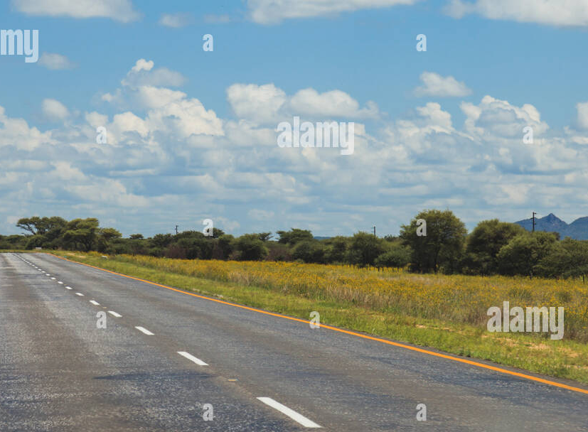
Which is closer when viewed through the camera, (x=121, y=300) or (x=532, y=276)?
(x=121, y=300)

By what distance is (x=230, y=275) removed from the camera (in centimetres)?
4106

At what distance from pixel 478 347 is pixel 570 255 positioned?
46.3 m

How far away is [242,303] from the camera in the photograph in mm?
27347

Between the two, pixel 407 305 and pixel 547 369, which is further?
pixel 407 305

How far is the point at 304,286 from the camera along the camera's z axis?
32341mm

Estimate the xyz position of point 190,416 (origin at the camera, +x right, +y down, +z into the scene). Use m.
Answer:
(-1.08, 2.10, 8.68)

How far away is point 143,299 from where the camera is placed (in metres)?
28.0

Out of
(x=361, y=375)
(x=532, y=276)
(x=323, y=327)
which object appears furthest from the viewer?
(x=532, y=276)

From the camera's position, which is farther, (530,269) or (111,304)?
(530,269)

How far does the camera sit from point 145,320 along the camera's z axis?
20.5 metres

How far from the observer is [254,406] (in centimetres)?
922

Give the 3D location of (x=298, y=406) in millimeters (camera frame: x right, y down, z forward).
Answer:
(59, 2142, 9290)

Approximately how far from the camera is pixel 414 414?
8.92 meters

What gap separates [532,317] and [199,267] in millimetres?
33177

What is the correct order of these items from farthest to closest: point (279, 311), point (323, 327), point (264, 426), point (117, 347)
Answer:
point (279, 311), point (323, 327), point (117, 347), point (264, 426)

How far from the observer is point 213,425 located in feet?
26.9

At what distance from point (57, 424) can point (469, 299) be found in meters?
18.5

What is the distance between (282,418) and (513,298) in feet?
63.3

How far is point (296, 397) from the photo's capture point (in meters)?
9.88

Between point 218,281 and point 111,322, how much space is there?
2150cm

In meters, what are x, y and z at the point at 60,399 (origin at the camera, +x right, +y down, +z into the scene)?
(-2.71, 2.12, 9.61)

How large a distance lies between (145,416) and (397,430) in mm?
2634
